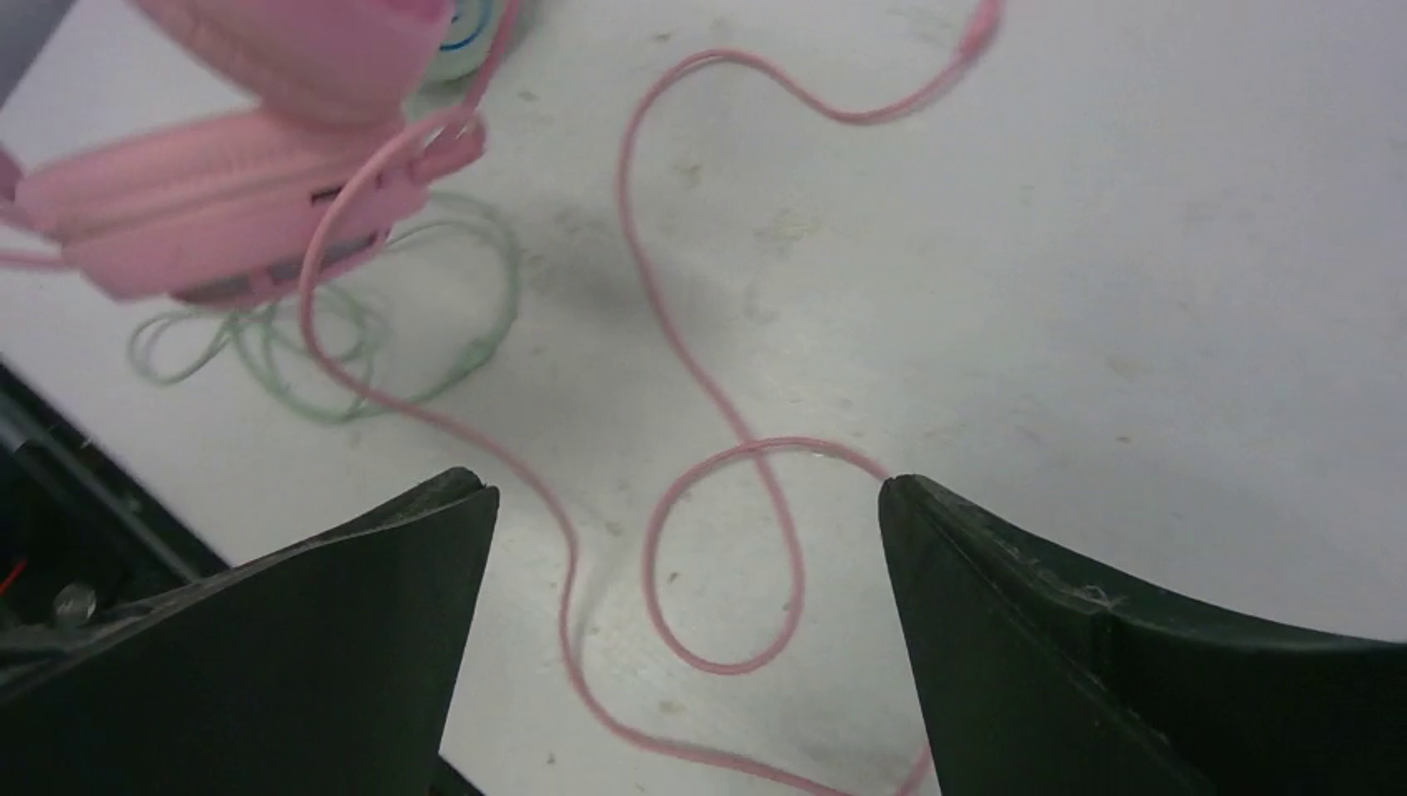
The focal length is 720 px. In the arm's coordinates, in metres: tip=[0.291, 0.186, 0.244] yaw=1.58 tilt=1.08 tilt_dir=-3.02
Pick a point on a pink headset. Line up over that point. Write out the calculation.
Pink headset: pixel (183, 211)
Going straight down, the gripper lands at: (782, 518)
Error right in the image: about -0.136 m
Error up in the image: about 0.073 m
Image right, in the arm's axes = (cos(yaw), sin(yaw)) = (cos(1.58), sin(1.58)) = (-0.009, 1.000)
Image up, in the arm's axes = (-sin(yaw), cos(yaw)) = (-1.000, -0.009)
Move = error right * image right + error up * image up = -0.136 * (-0.009, 1.000) + 0.073 * (-1.000, -0.009) = (-0.072, -0.137) m
Goal = tip + move = (0.291, 0.186) + (-0.072, -0.137) = (0.219, 0.049) m
Length of the move = sqrt((-0.072)^2 + (-0.137)^2) = 0.155 m
Lined up before the move (within 0.02 m)? 0.155 >= 0.02, so no
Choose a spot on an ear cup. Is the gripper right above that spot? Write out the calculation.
Ear cup: pixel (329, 57)
Going straight down, the gripper lands at: (782, 518)
Error right in the image: about -0.084 m
Error up in the image: about 0.101 m
Image right, in the arm's axes = (cos(yaw), sin(yaw)) = (cos(1.58), sin(1.58)) = (-0.009, 1.000)
Image up, in the arm's axes = (-sin(yaw), cos(yaw)) = (-1.000, -0.009)
Move = error right * image right + error up * image up = -0.084 * (-0.009, 1.000) + 0.101 * (-1.000, -0.009) = (-0.100, -0.085) m
Goal = tip + move = (0.291, 0.186) + (-0.100, -0.085) = (0.191, 0.101) m
Length of the move = sqrt((-0.100)^2 + (-0.085)^2) = 0.131 m
Lined up (within 0.02 m)? 0.131 >= 0.02, so no
